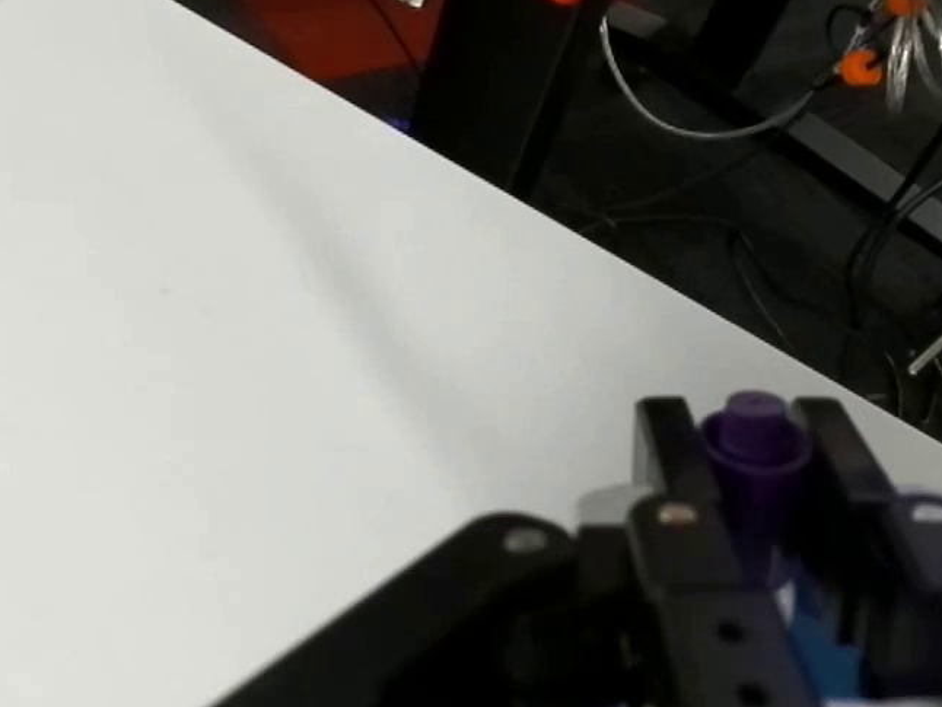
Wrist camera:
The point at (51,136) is 0 cm above the table.
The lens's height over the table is 23 cm.
